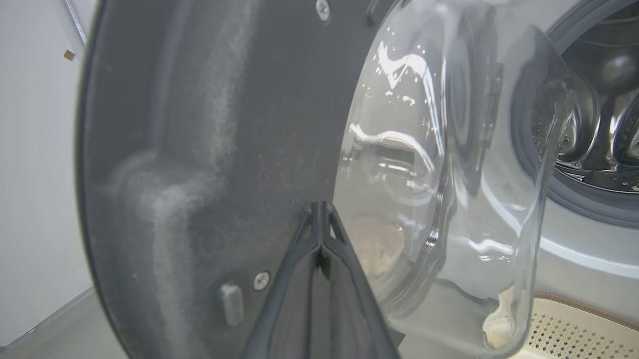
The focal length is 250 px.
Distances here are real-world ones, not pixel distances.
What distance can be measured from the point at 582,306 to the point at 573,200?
0.20 m

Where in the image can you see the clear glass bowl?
[424, 149]

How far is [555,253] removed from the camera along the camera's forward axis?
1.291ft

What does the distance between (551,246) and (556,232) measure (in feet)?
0.09

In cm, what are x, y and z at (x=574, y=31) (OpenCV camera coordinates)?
(31.0, -17.2, 28.0)

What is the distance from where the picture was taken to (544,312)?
42.4 centimetres

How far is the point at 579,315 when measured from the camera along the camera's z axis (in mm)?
394

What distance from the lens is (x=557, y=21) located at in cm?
28.6

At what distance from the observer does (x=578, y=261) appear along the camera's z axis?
37.7 cm

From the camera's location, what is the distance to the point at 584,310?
0.39 m

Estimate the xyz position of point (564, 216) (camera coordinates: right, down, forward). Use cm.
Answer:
(38.8, 6.8, 37.5)

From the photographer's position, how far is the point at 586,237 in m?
0.37

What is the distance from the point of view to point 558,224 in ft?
1.27
